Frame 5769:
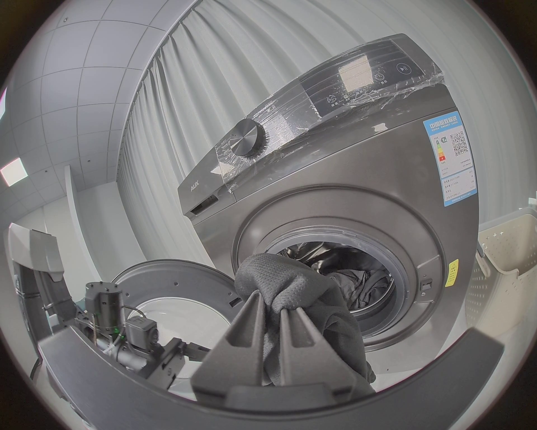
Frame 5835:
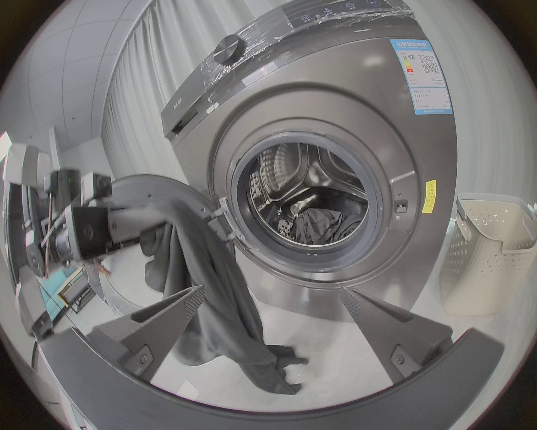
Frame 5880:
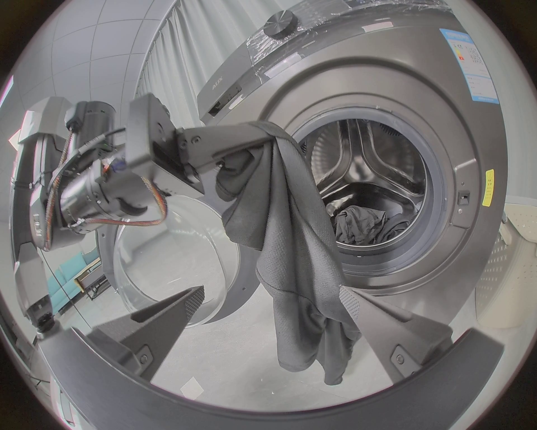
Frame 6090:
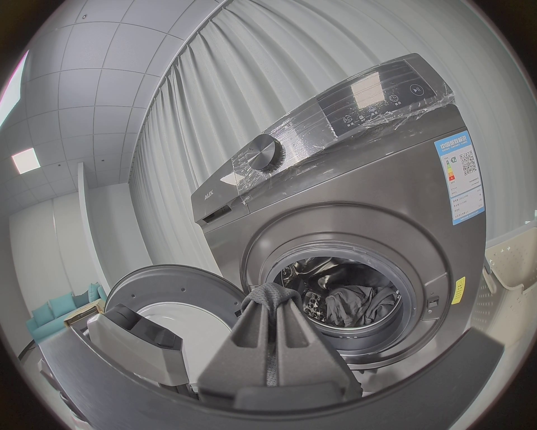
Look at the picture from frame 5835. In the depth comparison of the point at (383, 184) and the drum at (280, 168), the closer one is the point at (383, 184).
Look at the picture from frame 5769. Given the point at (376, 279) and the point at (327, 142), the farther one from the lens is the point at (376, 279).
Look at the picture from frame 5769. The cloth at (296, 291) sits 7.3 cm from the camera.
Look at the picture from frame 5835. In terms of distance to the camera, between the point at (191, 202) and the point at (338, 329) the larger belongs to the point at (338, 329).
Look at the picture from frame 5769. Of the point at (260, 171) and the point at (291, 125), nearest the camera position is the point at (291, 125).
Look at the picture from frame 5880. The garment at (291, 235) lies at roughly 12.1 cm from the camera.
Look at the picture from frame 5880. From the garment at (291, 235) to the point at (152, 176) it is 10.8 cm.
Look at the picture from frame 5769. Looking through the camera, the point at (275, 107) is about 18.4 cm away.
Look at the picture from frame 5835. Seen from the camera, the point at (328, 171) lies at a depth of 48.2 cm.
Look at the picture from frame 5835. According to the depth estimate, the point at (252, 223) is 40.4 cm from the camera.
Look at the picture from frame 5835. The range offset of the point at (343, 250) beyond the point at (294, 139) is 9.8 cm.
